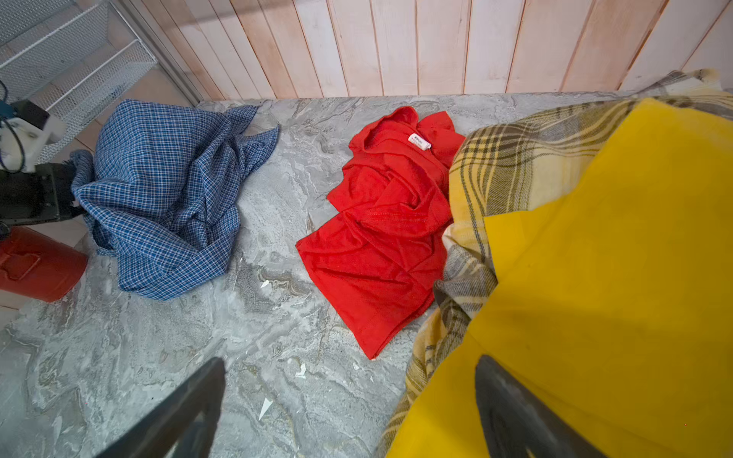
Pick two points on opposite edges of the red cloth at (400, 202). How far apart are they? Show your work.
True size ≈ 29.1 cm
Endpoints: (341, 316), (447, 115)
Apparent size = √((447 - 341)² + (316 - 115)²) = 227 px
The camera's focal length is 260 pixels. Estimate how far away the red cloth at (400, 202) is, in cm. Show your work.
Depth = focal length · true size / apparent size = 260 · 29.1 / 227 = 33.3 cm
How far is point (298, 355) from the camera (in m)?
0.28
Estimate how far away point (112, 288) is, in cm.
42.3
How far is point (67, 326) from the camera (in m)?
0.41
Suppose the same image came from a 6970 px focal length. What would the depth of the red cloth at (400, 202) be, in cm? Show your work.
Depth = focal length · true size / apparent size = 6970 · 29.1 / 227 = 893.5 cm
